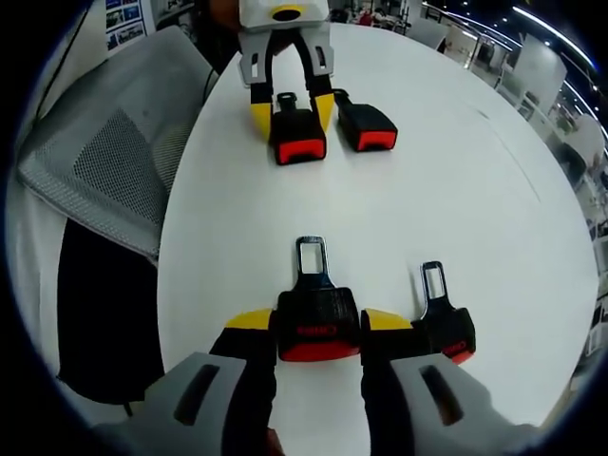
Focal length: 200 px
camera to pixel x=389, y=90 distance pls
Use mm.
Approx. 288 mm.
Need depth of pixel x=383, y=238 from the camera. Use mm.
Approx. 161 mm.
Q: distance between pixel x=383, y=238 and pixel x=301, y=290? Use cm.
Approx. 8.0 cm.
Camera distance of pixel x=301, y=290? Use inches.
Approx. 5.3 in.
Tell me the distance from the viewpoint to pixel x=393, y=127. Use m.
Approx. 0.181 m.
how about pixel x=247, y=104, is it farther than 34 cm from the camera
Nope.
